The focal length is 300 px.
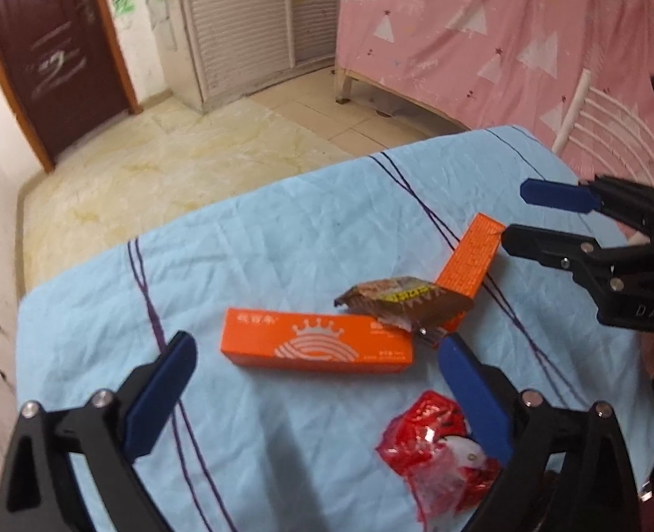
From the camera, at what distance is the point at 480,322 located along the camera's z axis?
0.16 m

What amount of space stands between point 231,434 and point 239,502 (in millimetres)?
37

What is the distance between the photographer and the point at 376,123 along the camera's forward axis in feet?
5.20

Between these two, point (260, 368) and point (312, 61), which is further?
point (312, 61)

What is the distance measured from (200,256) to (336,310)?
9.3cm

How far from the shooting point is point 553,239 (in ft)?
0.37

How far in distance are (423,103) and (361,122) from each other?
41.0cm

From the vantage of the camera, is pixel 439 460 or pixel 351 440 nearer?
pixel 439 460

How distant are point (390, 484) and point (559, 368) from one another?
0.13 meters

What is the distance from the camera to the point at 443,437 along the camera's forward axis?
105mm

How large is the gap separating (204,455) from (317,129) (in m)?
1.64

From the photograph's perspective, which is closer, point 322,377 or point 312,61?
point 322,377

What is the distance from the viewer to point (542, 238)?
4.69 inches

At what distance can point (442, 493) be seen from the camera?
0.09 m

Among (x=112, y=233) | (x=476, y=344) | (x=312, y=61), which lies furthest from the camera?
(x=312, y=61)

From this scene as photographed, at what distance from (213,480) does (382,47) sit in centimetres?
169.7

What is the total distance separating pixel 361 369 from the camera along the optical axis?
14.0cm

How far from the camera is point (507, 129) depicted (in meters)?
0.29

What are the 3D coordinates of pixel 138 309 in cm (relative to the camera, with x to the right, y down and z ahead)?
(-11.7, 2.8, 15.8)

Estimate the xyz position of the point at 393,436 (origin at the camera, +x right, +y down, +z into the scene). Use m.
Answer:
(0.031, 0.078, 0.118)

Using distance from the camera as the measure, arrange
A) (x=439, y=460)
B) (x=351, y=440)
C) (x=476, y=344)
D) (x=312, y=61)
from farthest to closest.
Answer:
(x=312, y=61) > (x=476, y=344) > (x=351, y=440) > (x=439, y=460)

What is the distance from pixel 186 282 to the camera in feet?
0.56

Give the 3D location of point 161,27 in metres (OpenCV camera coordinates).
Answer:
(-1.056, -1.523, 1.230)
